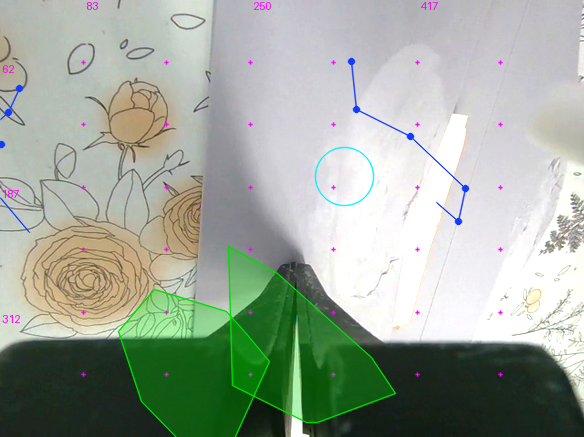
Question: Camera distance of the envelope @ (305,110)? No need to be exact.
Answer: about 131 millimeters

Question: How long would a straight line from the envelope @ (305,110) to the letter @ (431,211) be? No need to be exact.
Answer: about 71 millimeters

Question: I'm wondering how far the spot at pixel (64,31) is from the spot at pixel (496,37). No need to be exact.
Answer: about 142 millimeters

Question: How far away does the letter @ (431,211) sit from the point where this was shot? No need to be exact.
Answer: about 163 millimeters

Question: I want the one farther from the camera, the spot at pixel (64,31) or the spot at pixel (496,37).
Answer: the spot at pixel (496,37)

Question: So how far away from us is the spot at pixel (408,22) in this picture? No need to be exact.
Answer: about 131 millimeters

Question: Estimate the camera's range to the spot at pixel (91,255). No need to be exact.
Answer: about 128 millimeters

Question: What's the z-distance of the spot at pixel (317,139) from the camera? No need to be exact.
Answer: about 136 millimeters

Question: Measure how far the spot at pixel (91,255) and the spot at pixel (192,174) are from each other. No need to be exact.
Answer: about 42 millimeters

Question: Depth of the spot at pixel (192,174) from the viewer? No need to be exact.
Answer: about 128 millimeters

